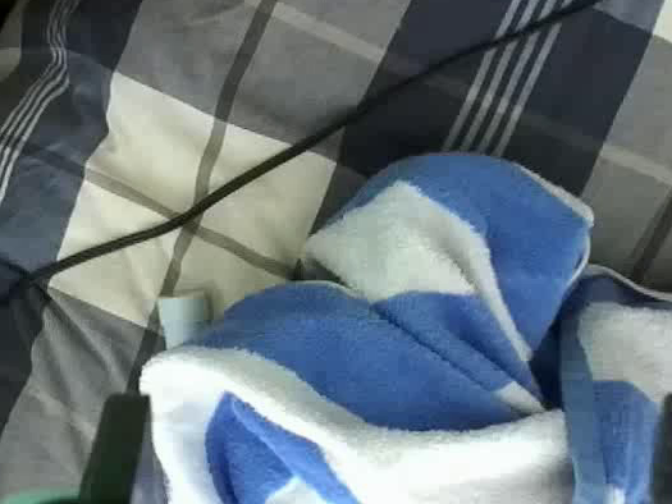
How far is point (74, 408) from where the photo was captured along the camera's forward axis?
595mm

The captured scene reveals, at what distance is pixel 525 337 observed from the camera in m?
0.56

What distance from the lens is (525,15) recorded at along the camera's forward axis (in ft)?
2.14

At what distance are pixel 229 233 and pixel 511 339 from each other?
19.4 centimetres

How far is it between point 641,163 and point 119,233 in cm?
36.5

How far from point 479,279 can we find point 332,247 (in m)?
0.09

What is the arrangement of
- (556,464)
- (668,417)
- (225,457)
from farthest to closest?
1. (225,457)
2. (556,464)
3. (668,417)

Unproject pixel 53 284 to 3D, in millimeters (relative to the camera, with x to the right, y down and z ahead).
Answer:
(-190, 22, 615)

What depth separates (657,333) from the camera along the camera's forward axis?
1.772 feet

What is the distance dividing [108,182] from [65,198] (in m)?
0.03

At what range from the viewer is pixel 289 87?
0.62 meters

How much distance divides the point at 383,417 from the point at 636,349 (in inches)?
5.64

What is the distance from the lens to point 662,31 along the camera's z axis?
2.235 feet

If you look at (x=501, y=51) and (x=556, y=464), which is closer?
(x=556, y=464)

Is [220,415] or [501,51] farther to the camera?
[501,51]

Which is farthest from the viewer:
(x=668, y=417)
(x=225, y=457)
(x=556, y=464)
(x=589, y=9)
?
(x=589, y=9)

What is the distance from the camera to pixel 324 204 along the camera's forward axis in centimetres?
62.7

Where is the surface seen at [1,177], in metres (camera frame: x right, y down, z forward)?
(-0.229, -0.052, 0.627)

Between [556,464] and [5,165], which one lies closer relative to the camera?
[556,464]

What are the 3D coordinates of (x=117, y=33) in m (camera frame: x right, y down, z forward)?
(-0.146, -0.144, 0.621)

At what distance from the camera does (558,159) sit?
67.0cm

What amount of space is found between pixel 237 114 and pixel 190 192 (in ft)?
0.20

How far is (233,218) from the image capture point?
618 millimetres
